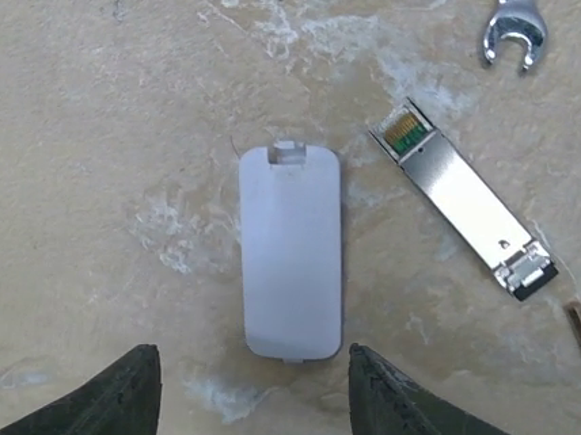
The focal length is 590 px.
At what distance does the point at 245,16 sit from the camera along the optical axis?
6.36 inches

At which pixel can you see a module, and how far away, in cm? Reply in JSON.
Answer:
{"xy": [462, 202], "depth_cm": 15.1}

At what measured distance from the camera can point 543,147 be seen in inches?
6.16

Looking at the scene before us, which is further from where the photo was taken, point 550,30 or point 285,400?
point 285,400

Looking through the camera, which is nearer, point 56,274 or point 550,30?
point 550,30

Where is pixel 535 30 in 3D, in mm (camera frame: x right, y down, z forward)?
(59, -45, 149)

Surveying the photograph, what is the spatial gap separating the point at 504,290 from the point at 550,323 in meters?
0.015

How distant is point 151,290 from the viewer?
17.4cm

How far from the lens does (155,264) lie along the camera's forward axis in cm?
17.3

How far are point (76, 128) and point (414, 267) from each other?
0.105 m

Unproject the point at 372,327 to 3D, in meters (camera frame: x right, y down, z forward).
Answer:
(0.023, 0.031, 0.167)

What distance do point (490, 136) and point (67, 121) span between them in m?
0.118

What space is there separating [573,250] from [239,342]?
0.312 ft

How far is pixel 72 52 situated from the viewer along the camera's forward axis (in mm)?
168

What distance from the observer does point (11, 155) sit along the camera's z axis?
0.174 meters

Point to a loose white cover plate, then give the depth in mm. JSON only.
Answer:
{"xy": [291, 251], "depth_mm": 163}

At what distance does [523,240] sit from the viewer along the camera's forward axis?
15.0 cm

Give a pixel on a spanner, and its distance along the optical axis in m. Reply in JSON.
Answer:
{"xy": [511, 6], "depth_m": 0.150}

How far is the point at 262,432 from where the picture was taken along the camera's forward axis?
175 mm
